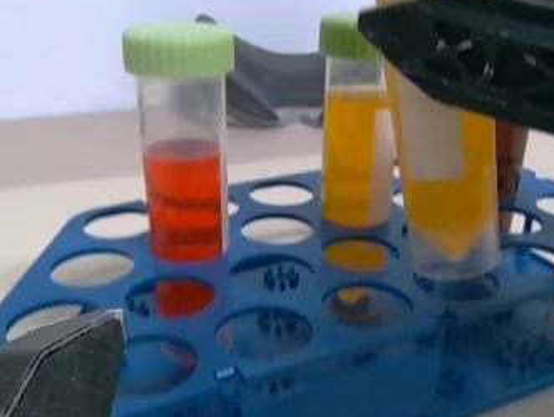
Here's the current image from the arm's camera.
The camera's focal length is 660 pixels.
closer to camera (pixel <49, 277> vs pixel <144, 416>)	pixel <144, 416>
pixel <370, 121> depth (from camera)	24.5 cm
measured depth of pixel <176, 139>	21.7 cm
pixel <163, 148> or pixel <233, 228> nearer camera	pixel <163, 148>
